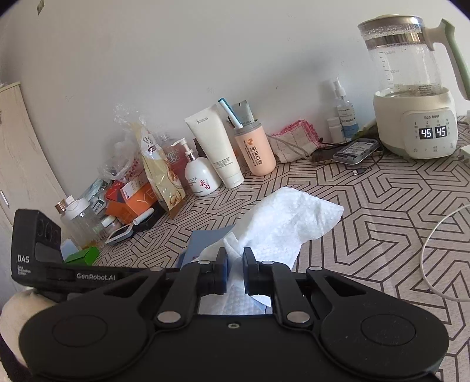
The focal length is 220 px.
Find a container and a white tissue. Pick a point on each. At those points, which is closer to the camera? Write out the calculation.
Container: at (250, 137), depth ≈ 42.3 cm
White tissue: at (289, 218), depth ≈ 15.8 cm
Depths: 15.8 < 42.3
Closer: white tissue
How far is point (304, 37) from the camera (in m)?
0.359
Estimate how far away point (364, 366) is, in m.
0.033
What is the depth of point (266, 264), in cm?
10.2
